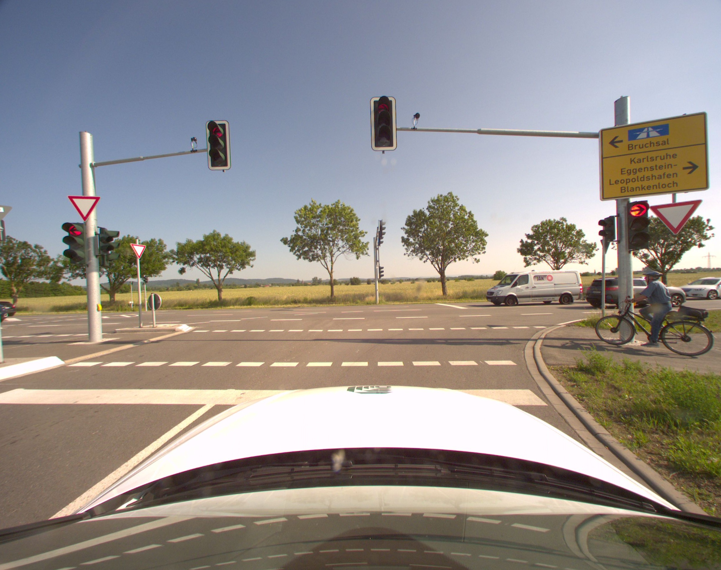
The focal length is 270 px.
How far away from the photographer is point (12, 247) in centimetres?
3517

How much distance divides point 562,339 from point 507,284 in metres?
12.2

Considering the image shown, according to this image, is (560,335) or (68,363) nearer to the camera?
(68,363)

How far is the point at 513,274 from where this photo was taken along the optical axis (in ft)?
60.2

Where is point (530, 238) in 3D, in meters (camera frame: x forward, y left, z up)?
(34.55, -21.18, 5.69)

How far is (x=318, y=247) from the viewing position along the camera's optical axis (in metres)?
37.3

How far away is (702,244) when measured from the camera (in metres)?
30.8

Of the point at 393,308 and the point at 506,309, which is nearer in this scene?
the point at 506,309

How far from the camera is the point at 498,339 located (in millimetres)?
7288

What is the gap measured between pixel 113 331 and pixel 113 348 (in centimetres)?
476

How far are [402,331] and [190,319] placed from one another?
12.2m

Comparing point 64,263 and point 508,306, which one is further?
point 64,263

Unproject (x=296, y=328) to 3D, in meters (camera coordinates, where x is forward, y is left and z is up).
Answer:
(10.07, 2.58, -1.65)

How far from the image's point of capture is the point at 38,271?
35.7 meters

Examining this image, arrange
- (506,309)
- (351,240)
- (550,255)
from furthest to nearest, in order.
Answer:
(550,255) → (351,240) → (506,309)

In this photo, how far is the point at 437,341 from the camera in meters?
7.17

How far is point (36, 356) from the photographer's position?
635 cm

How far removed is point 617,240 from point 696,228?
714 centimetres

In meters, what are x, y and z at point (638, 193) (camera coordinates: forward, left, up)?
(6.54, -6.62, 2.14)

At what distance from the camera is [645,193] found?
651 cm

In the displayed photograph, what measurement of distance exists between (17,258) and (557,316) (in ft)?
195

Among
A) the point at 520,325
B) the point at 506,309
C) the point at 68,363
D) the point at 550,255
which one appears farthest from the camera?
the point at 550,255

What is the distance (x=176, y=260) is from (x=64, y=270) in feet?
59.1
